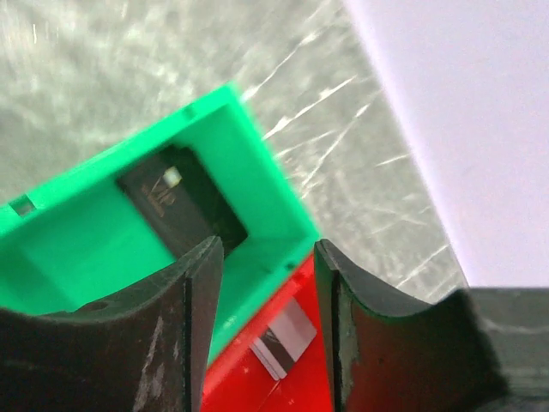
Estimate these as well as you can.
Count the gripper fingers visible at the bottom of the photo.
Two fingers
How far is the black card seen at column 180, row 202 from me, looking through this camera? Report lengths in cm. No need to be exact.
About 25cm.
The green bin seen at column 257, row 172 or the spot at pixel column 385, row 72: which one is farther away from the camera?
The spot at pixel column 385, row 72 is more distant.
What's the z-distance of the striped card seen at column 283, row 339 from the camera? Report lengths in cm. No need to be exact.
Close to 29cm.
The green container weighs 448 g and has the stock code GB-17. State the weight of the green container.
448 g
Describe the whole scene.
A dark gripper hovers over a green container holding a flat black item, next to a red container with a pale item that has a dark stripe. They are on a grey surface with white marble-like veins. A plain pale lavender area fills the upper right of the view.
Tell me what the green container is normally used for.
It is normally used for holding or sorting small items.
